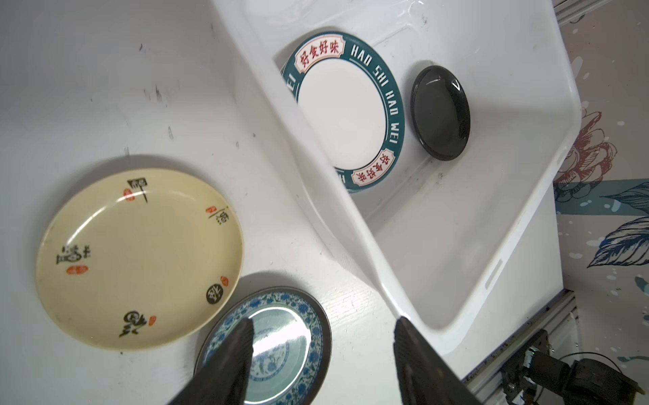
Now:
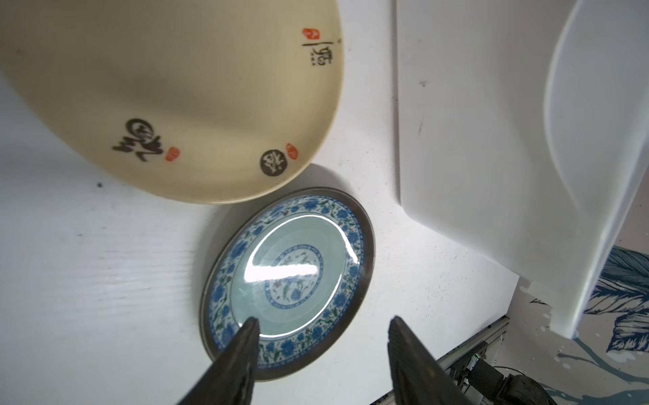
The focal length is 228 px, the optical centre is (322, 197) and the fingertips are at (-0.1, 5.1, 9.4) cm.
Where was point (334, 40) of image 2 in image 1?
[224, 207]
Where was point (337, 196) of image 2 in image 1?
[272, 290]
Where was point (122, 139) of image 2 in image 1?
[123, 328]
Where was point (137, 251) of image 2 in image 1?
[151, 379]
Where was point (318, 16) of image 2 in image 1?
[210, 200]
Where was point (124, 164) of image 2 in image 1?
[126, 341]
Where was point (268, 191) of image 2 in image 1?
[216, 312]
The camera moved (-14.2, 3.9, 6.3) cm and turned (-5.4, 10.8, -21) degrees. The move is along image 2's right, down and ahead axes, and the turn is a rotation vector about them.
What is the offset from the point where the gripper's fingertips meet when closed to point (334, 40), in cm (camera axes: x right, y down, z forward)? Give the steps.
Same point in image 1: (224, 207)
Lens distortion: small
Corrected for the turn = (224, 207) rotated by (5.4, -10.8, 21) degrees = (175, 137)
Parallax in x = 175 - 334 = -159 px
Pixels from centre = 175 - 322 = -147 px
Depth = (focal length · move right - pixels from centre · move ahead) / parallax = (228 · (-14.2) - (-147) · 6.3) / (-159) = (-3237.6 - (-926.1)) / (-159) = -2311.5 / (-159) = 14.5 cm
Right of the camera ≈ 0.7 cm
Down from the camera ≈ -9.3 cm
From the fingertips = (right, down, depth) - fingertips = (0.7, -9.3, 14.5) - (-0.1, 5.1, 9.4) = (0.8, -14.4, 5.1) cm
Between the fingers? no
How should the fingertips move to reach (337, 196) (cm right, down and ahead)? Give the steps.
Same point in image 1: (272, 290)
Lens distortion: small
Corrected for the turn = (272, 290) rotated by (5.4, -10.8, 21) degrees = (199, 239)
Parallax in x = 199 - 337 = -138 px
Pixels from centre = 199 - 322 = -123 px
Depth = (focal length · move right - pixels from centre · move ahead) / parallax = (228 · (-14.2) - (-123) · 6.3) / (-138) = (-3237.6 - (-774.9)) / (-138) = -2462.7 / (-138) = 17.8 cm
Right of the camera = (x - centre x) · depth / focal length = (337 - 322) · 17.8 / 228 = 1.2 cm
Down from the camera = (y - centre y) · depth / focal length = (196 - 197) · 17.8 / 228 = -0.1 cm
From the fingertips = (right, down, depth) - fingertips = (1.2, -0.1, 17.8) - (-0.1, 5.1, 9.4) = (1.3, -5.2, 8.4) cm
Between the fingers? no
